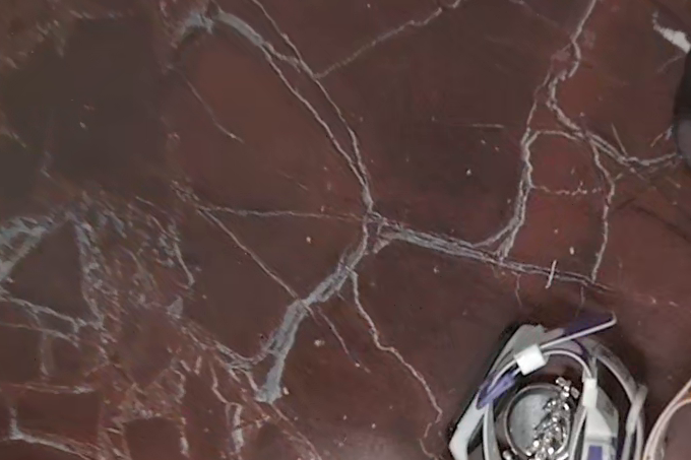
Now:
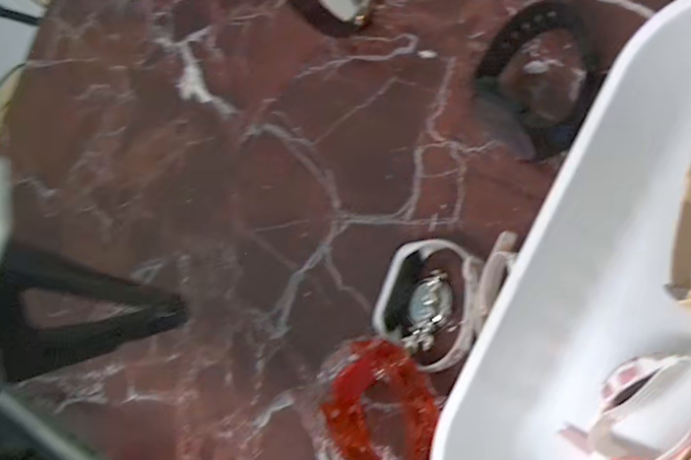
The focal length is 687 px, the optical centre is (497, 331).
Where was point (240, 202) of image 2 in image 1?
[183, 152]
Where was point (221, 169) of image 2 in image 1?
[141, 80]
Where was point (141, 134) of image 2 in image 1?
out of view
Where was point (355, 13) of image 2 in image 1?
out of view
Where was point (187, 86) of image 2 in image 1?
out of view
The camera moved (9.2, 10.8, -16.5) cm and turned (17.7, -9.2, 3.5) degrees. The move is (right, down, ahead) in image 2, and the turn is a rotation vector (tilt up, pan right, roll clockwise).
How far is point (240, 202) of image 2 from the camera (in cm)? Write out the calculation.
Same point in image 1: (183, 152)
Lens distortion: small, but non-square pixels can throw off triangulation
Depth by eye ≈ 45.5 cm
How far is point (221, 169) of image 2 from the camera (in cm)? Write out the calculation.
Same point in image 1: (141, 80)
Lens distortion: small, but non-square pixels can throw off triangulation
Depth by eye ≈ 46.8 cm
